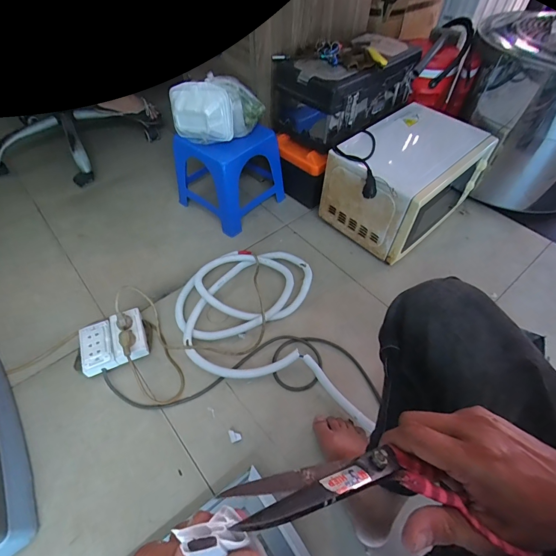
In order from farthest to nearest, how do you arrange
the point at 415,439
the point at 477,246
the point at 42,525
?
the point at 477,246, the point at 42,525, the point at 415,439

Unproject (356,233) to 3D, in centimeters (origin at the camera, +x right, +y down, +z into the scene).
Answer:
(23.8, -13.6, 101.5)

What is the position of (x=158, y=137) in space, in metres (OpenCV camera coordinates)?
(-0.529, -0.626, 1.486)

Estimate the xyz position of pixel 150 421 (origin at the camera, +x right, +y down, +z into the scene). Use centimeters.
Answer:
(-27.6, 31.1, 72.4)

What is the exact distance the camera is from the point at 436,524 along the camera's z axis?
0.693 ft

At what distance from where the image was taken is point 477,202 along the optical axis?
1.183 m

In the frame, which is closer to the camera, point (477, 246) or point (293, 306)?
point (293, 306)

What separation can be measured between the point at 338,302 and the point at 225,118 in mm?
586

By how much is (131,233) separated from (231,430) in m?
0.714

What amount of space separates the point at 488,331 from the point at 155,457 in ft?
2.141

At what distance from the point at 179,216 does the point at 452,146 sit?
0.914 meters

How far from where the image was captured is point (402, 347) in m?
0.457

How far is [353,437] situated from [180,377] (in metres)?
0.402

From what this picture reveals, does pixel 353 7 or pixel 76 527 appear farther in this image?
pixel 353 7

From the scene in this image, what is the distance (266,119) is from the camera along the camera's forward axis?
1113 millimetres

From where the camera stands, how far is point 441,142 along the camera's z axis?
1.079 m

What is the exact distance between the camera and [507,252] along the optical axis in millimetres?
1100

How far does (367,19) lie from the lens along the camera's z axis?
1237 millimetres

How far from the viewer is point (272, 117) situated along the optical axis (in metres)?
1.101

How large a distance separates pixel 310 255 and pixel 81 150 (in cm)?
95.0

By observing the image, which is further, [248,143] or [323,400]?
[248,143]

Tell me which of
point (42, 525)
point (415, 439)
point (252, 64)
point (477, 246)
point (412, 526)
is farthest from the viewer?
point (477, 246)

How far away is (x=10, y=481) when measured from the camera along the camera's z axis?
23.41 inches
